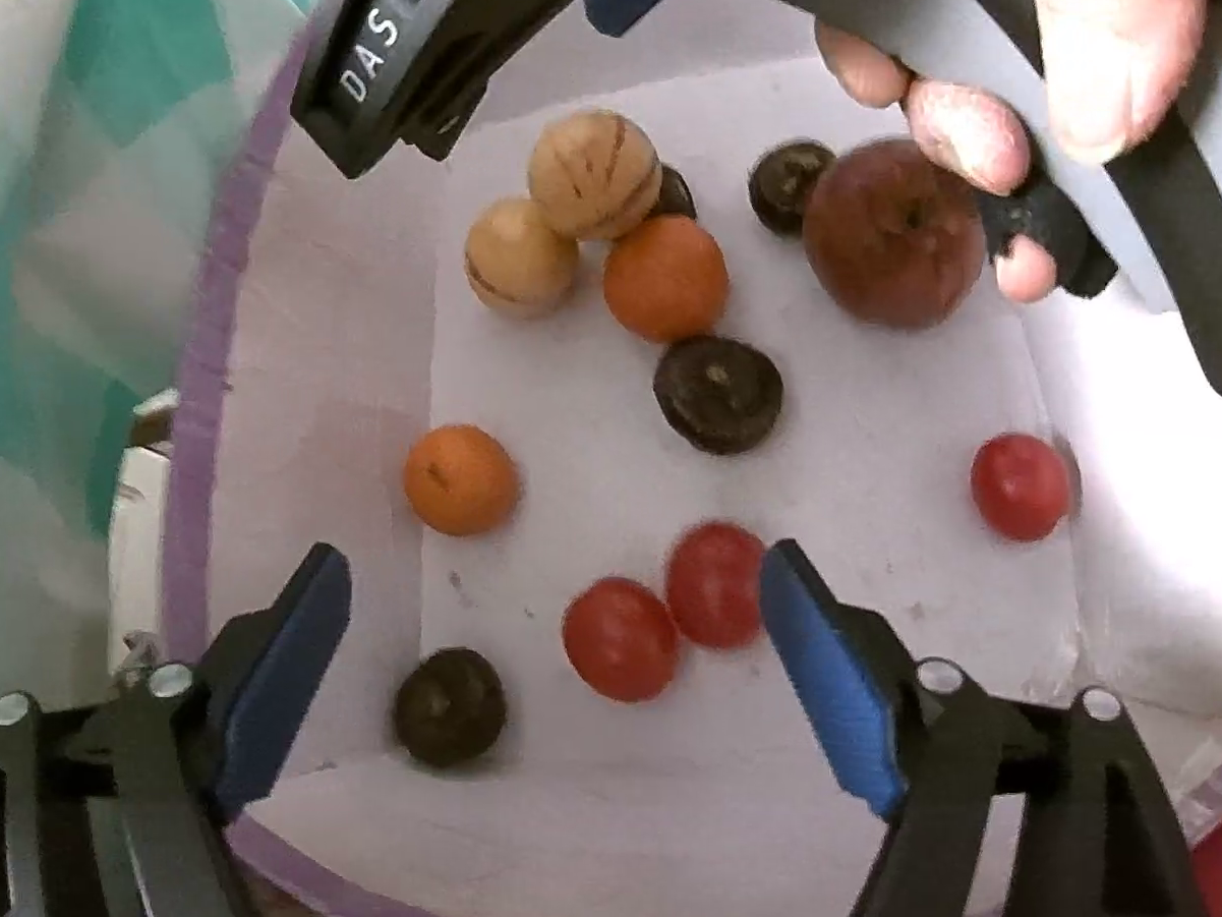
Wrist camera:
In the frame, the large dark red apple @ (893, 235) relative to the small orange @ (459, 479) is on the right.
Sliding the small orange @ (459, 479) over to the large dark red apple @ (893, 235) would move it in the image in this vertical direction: up.
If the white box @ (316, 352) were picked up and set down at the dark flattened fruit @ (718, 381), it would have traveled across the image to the right.
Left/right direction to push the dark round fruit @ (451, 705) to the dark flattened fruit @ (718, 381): right.
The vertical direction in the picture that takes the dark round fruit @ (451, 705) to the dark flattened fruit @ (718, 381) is up.
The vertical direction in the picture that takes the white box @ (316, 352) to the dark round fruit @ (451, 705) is down.
